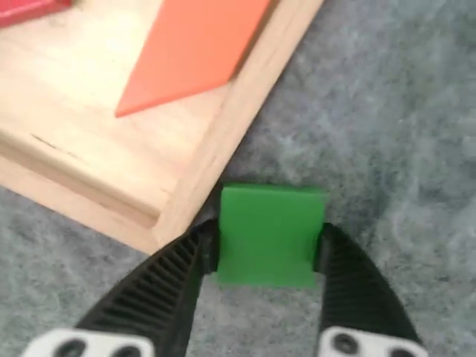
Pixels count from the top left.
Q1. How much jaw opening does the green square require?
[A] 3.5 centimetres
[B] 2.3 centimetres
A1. A

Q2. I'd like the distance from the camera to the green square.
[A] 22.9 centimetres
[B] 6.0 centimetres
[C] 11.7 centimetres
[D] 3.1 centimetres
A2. C

